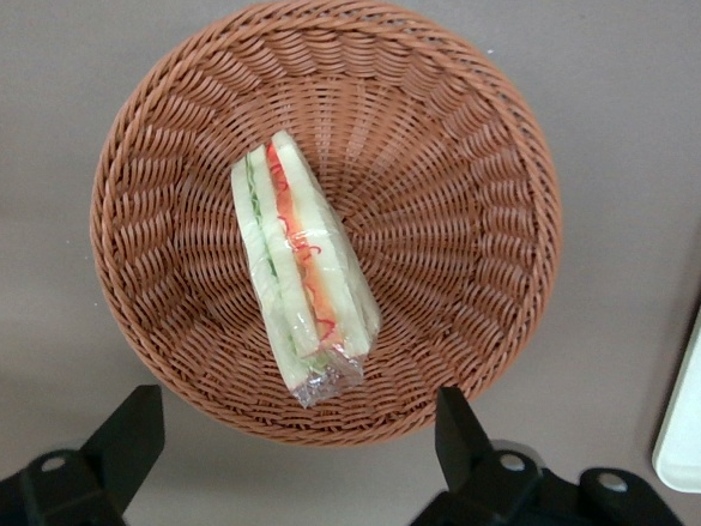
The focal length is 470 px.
Sideways and up-down adjustment to point the claw at the basket at (454,191)?
Right 93 mm / up 62 mm.

Sideways and up-down adjustment to point the claw at the sandwich at (301,276)?
Left 6 mm / up 22 mm.

How much further along its pointing direction must the tool tip go to reach the level of the basket at (454,191)?
167 mm.

